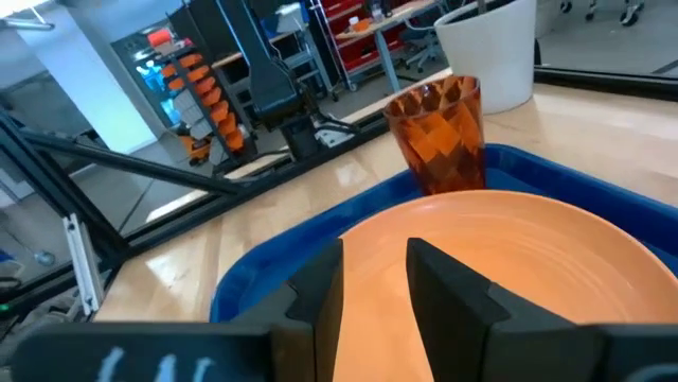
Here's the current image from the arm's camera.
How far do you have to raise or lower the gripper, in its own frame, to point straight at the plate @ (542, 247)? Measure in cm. 6.5 down
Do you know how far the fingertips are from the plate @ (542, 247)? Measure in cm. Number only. 18.6
